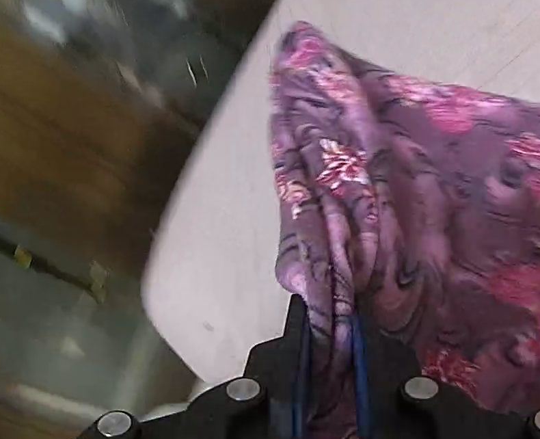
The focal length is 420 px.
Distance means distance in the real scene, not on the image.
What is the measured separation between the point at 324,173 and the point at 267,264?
348 millimetres

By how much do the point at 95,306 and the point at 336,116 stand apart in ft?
3.922

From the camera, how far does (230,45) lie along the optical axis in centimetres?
120.2

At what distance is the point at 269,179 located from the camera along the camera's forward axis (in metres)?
0.574

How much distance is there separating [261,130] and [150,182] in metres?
0.607

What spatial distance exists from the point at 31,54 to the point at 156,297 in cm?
74.3

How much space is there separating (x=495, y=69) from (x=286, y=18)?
1.846ft

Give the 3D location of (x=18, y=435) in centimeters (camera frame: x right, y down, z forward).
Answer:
(-87.0, 72.4, 109.6)

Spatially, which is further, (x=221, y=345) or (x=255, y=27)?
(x=255, y=27)

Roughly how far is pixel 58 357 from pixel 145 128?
747 millimetres

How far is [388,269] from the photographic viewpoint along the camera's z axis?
0.495ft

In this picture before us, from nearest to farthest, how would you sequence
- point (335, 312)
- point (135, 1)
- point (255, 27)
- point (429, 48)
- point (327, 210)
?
point (335, 312) < point (327, 210) < point (429, 48) < point (135, 1) < point (255, 27)

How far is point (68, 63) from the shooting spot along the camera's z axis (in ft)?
3.227

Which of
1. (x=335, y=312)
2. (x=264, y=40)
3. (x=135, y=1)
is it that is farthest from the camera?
(x=135, y=1)

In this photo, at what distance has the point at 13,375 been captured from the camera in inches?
42.25

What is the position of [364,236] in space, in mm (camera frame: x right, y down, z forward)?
(33, 6, 146)

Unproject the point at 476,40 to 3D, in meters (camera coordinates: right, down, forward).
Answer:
(0.217, -0.193, 0.382)

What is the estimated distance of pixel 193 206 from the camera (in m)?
0.734

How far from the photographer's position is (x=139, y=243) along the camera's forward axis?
1.198 meters

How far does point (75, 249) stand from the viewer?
112.0 centimetres

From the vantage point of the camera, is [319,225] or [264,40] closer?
[319,225]

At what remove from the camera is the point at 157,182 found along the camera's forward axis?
46.40 inches
